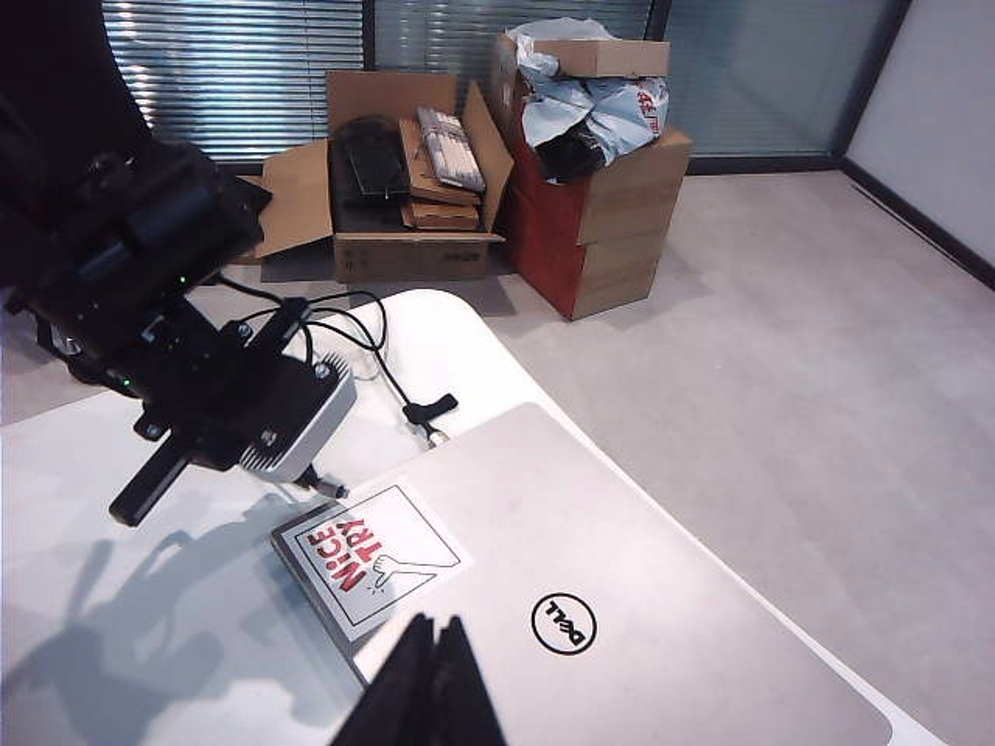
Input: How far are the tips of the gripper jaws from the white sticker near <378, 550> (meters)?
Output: Close to 0.375 m.
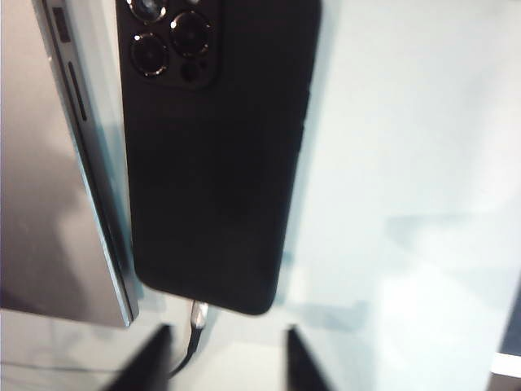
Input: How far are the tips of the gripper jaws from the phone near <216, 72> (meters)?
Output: Close to 0.099 m.
